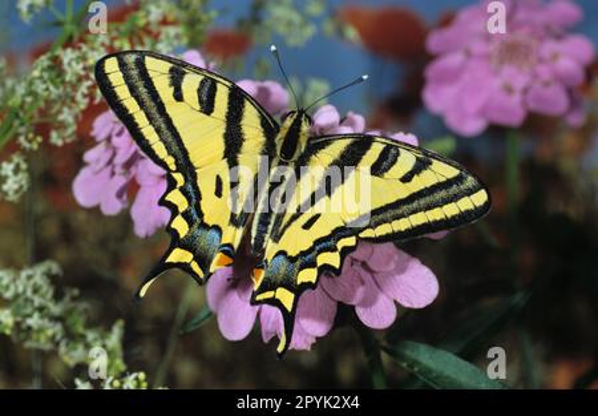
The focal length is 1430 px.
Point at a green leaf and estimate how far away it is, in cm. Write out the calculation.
Position in the image: (440, 367)
Edge pixels: (383, 347), (506, 387)
Span in the image = sqrt((506 - 383)^2 + (387 - 347)^2) = 129 px
True span ≈ 2.3 cm
Depth = focal length * true span / span in the image = 1430 * 2.3 / 129 = 25.5 cm
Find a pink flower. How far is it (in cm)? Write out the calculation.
Position in the image: (319, 303)
Edge pixels: (218, 314), (433, 277)
Span in the image = sqrt((433 - 218)^2 + (314 - 277)^2) = 218 px
True span ≈ 3.8 cm
Depth = focal length * true span / span in the image = 1430 * 3.8 / 218 = 24.9 cm
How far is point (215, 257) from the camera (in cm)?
24.2
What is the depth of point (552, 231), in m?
0.338
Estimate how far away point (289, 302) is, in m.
0.234
